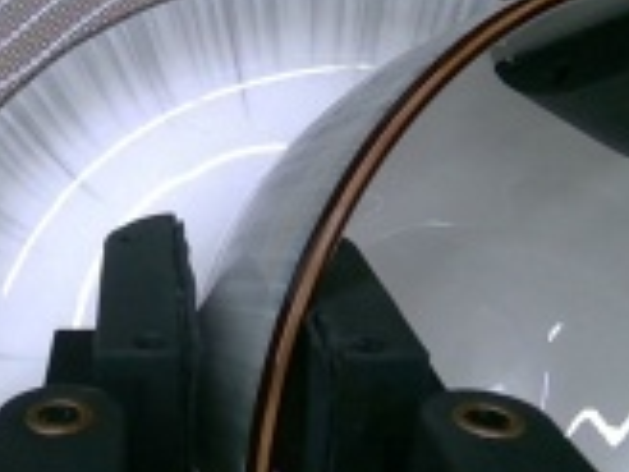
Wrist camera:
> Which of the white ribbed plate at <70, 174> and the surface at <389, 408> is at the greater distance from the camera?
white ribbed plate at <70, 174>
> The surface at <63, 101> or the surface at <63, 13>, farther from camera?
surface at <63, 13>
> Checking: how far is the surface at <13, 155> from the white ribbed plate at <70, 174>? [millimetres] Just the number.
16
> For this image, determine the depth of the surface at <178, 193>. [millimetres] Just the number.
206
